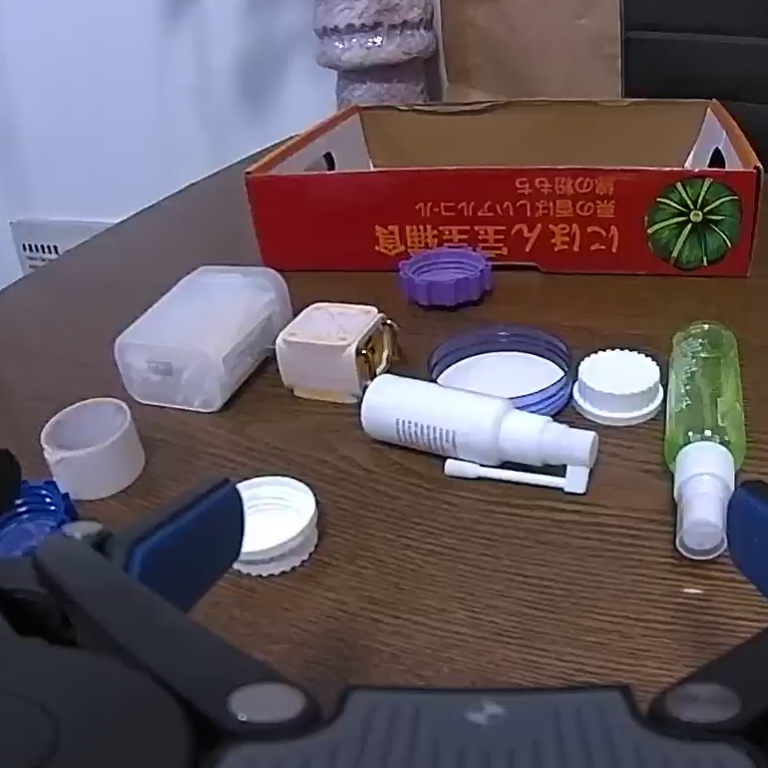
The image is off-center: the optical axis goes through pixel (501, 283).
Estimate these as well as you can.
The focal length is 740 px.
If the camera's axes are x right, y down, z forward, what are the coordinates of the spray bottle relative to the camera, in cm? (8.3, 3.9, 27.5)
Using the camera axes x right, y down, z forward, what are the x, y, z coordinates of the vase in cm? (-11.9, -31.3, 72.2)
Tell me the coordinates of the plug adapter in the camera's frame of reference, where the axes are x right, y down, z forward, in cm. (-7.3, 1.8, 33.7)
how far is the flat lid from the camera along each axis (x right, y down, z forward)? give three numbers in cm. (0.6, 2.8, 36.3)
